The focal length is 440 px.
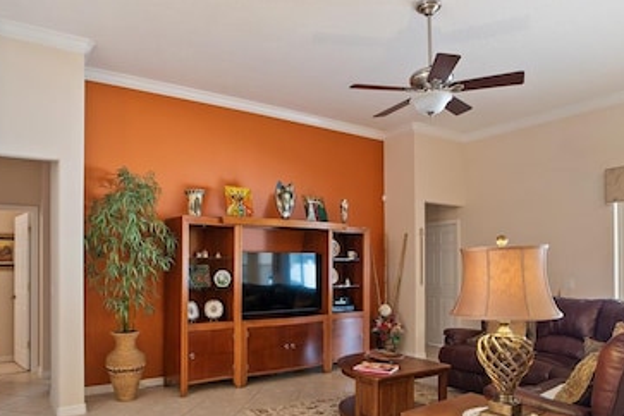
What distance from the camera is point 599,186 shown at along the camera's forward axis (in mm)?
5611

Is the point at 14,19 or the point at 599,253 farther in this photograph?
the point at 599,253

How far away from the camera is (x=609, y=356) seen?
218cm

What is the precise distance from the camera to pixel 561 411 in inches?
87.3

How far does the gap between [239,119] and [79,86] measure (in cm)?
198

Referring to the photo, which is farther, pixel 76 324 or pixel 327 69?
pixel 327 69

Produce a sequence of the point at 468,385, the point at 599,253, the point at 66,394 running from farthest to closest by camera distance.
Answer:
the point at 599,253, the point at 468,385, the point at 66,394

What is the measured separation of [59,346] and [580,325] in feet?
16.1

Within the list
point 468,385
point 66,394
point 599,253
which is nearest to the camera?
point 66,394

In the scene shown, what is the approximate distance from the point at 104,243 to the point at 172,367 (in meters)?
1.47

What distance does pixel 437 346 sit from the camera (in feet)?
23.3

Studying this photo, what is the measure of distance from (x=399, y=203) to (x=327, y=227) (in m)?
1.63

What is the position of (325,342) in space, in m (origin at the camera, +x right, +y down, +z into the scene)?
(0.15, 1.65, 5.24)

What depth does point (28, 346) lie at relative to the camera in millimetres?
5166

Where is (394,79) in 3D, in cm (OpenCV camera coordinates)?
(83, -130, 493)

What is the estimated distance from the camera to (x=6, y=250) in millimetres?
6157

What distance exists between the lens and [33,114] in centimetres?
362

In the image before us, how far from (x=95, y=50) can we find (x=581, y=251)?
5.81 metres

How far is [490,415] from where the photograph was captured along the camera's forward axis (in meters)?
2.03

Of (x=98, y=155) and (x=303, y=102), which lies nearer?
(x=98, y=155)

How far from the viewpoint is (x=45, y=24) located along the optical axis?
3.65 m

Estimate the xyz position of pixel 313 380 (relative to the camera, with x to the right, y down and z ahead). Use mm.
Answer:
(9, 1974, 4866)

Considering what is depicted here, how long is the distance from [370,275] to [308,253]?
125 cm
